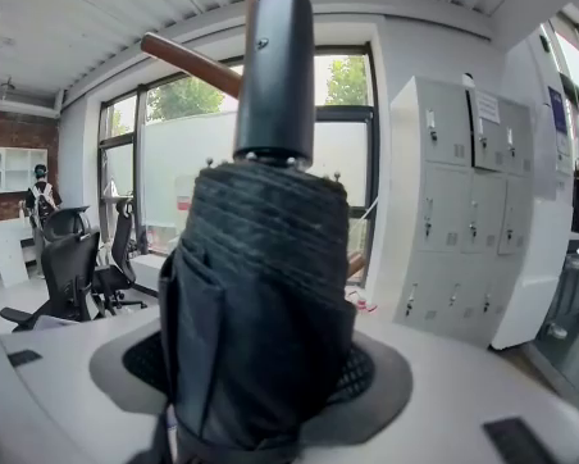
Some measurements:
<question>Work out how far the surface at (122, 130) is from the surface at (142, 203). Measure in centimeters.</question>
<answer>112.9 cm</answer>
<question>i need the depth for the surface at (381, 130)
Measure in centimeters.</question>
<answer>139.3 cm</answer>
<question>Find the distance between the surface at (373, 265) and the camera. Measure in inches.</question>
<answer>64.0 in</answer>
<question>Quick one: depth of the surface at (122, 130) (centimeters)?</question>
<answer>177.4 cm</answer>
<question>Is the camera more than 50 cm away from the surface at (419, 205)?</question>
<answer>yes</answer>
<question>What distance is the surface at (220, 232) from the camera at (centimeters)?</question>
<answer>6.4 cm</answer>
